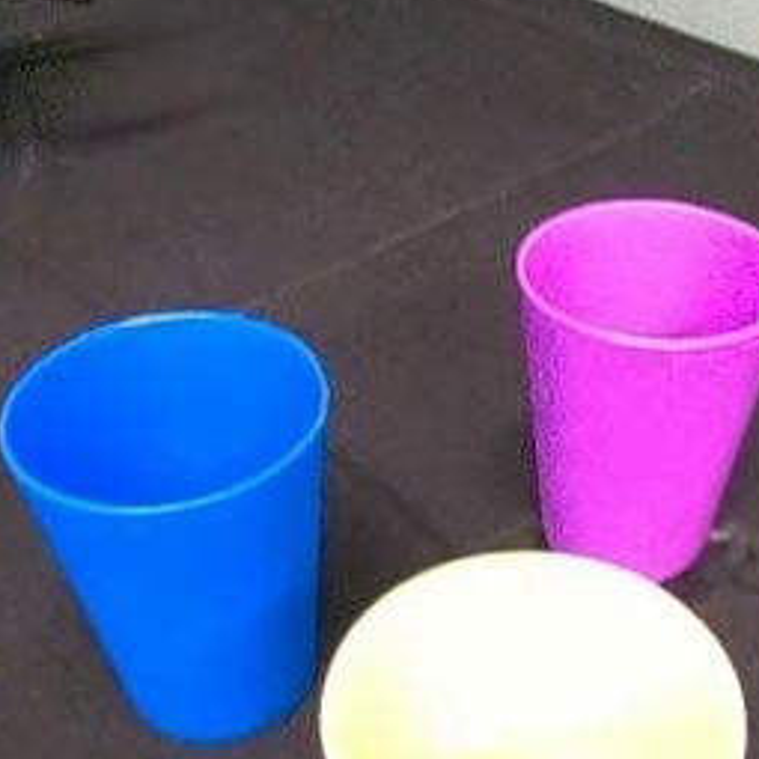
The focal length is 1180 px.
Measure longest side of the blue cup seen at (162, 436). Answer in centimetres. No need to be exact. Approximately 9 cm
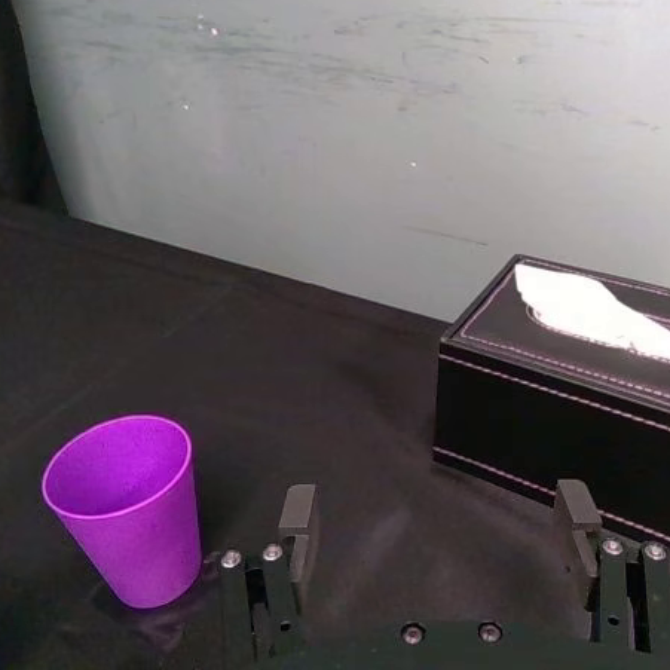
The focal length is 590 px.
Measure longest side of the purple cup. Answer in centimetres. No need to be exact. Approximately 9 cm
